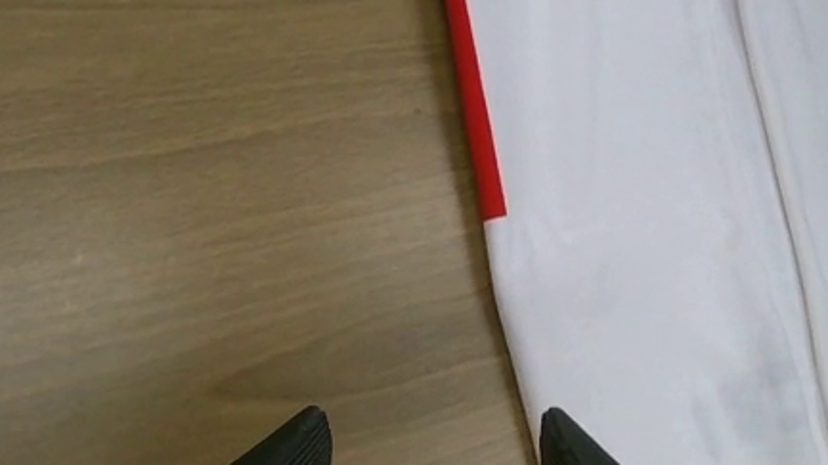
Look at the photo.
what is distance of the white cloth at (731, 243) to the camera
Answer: 0.303 m
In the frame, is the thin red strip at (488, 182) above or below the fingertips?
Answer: above
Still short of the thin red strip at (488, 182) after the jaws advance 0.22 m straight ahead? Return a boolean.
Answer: false
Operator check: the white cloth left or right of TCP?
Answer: right
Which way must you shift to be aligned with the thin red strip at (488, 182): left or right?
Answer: right
